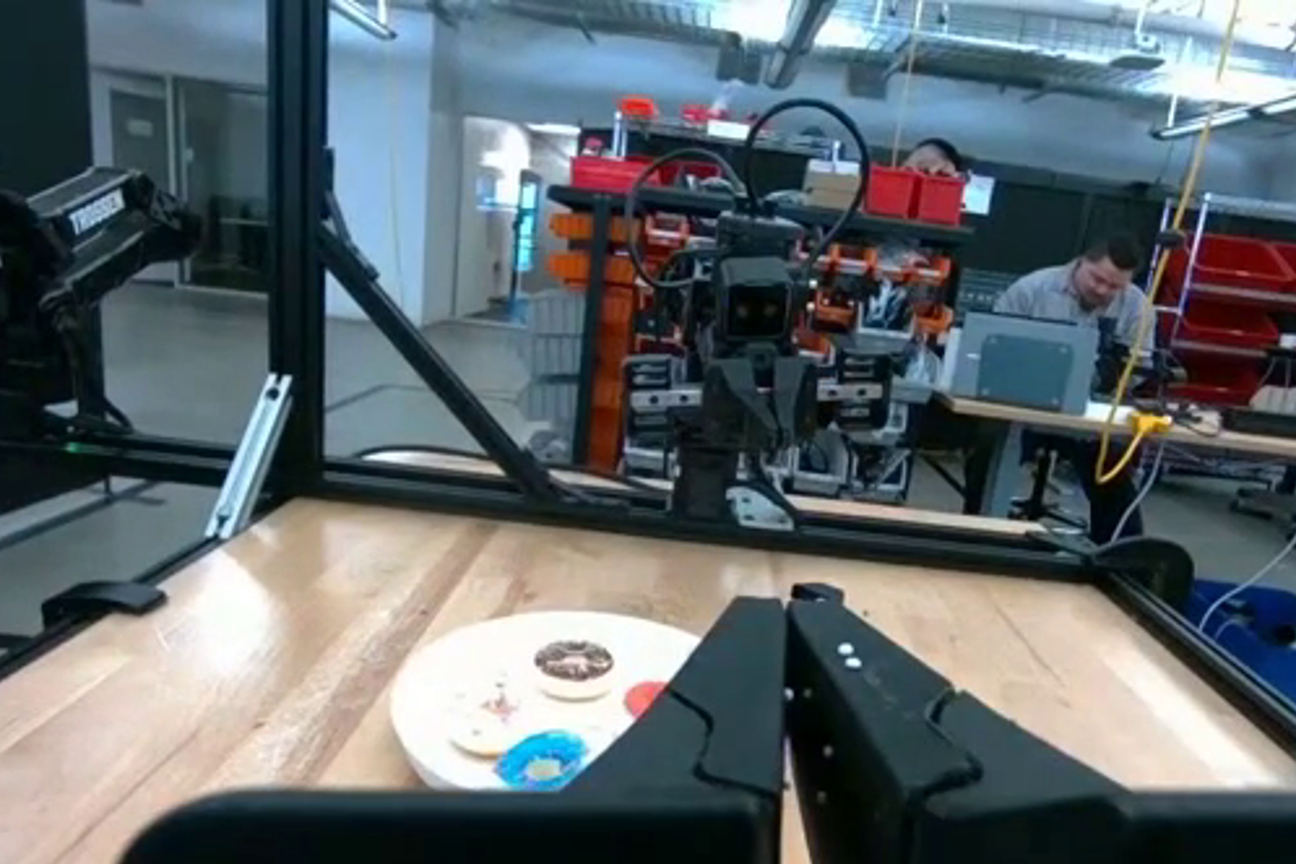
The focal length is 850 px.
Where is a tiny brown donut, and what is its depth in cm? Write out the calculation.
Pixel: (576, 662)
Edges: (540, 670), (610, 670)
Size in the image = 610 - 540 = 70 px
Physical size ≈ 3.9 cm
Distance from the camera = focal length × physical size / size in the image = 850 × 3.9 / 70 = 47.4 cm
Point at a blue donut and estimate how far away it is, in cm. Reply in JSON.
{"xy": [542, 763], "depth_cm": 37.8}
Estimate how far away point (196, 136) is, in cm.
480.2
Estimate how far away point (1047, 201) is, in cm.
390.4
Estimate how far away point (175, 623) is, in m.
0.49
